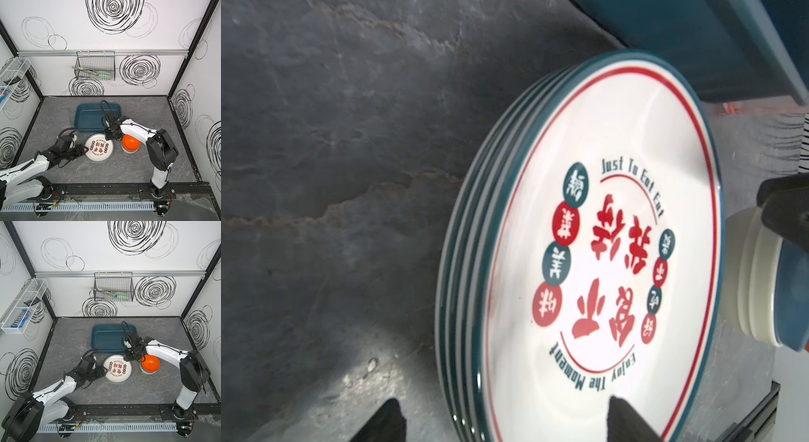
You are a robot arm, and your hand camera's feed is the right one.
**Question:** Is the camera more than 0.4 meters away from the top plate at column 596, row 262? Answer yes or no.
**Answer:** No

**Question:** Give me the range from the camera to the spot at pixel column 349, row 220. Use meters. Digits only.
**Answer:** 0.104

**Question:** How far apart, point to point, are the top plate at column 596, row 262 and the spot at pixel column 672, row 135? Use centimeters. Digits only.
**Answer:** 8.2

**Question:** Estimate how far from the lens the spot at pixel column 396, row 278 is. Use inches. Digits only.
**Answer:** 4.5

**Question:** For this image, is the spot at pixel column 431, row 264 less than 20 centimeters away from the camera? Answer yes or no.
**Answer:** Yes

